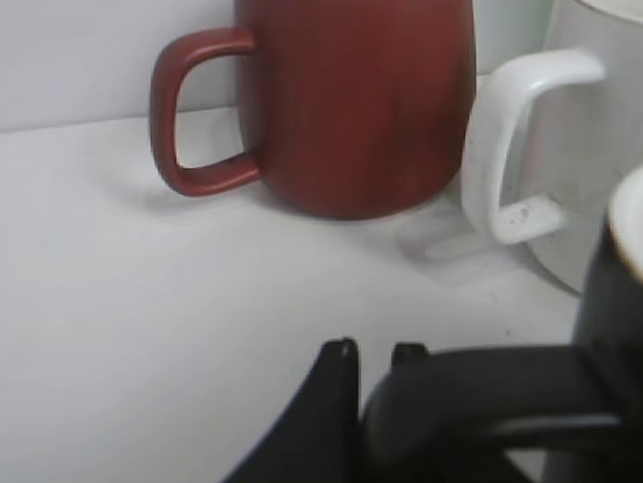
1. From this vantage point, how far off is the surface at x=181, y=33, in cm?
I'd say 30.3 cm.
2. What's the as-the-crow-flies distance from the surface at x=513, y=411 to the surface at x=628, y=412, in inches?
They're about 0.5 in apart.
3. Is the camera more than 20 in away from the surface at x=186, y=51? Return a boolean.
False
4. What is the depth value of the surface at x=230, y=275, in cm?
Approximately 22.1 cm.
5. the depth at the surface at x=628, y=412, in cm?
7.2 cm.
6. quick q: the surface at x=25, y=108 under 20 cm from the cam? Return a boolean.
False
